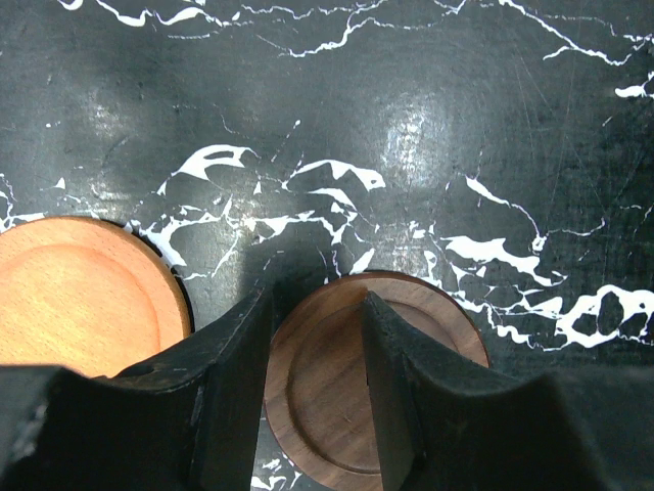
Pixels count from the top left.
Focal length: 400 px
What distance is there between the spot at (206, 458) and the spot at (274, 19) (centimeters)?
About 14.7 cm

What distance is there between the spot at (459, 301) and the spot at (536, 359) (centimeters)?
About 4.1 cm

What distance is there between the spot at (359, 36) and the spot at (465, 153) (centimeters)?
About 6.1 cm

